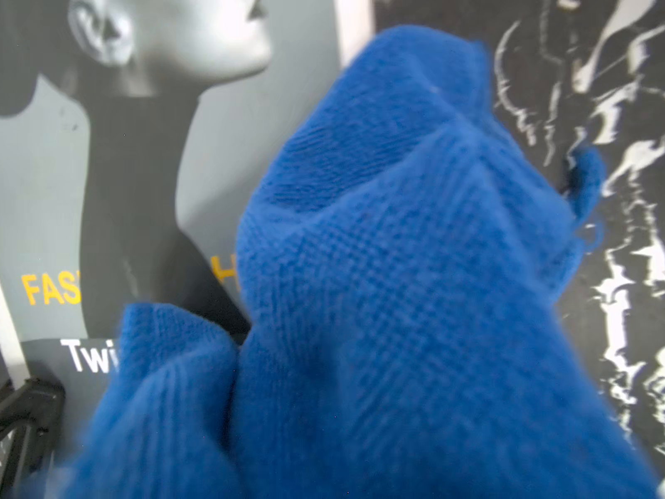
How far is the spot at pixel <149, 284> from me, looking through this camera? 9.8 cm, roughly.
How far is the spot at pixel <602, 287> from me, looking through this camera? 11.9 cm, roughly.
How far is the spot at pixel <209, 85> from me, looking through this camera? 8.2 cm, roughly.
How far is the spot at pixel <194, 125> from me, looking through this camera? 8.5 cm, roughly.
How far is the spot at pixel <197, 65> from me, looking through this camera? 8.1 cm, roughly.
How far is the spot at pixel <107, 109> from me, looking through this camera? 8.5 cm, roughly.
